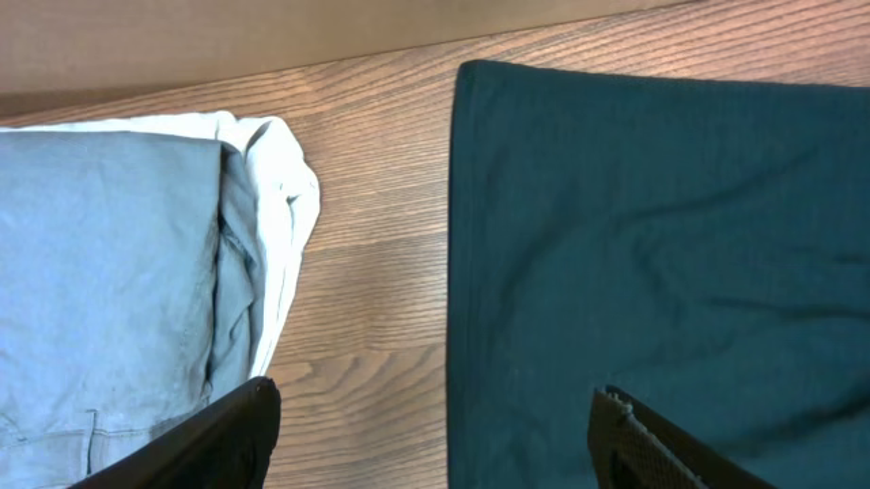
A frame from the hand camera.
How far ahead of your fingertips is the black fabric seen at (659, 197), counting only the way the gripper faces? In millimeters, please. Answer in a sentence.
Counting only the direction the gripper points, the black fabric seen at (659, 197) is ahead of the jaw tips by 269 millimeters.
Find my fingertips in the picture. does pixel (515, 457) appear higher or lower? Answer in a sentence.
Pixel (515, 457) is lower in the picture.
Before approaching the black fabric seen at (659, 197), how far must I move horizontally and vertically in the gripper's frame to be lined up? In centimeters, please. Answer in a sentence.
The sideways and vertical offset from the gripper's axis to the black fabric seen at (659, 197) is 18.2 centimeters to the right and 5.0 centimeters down.
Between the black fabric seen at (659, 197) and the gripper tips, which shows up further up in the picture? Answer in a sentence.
In the picture, the black fabric seen at (659, 197) appears further up.
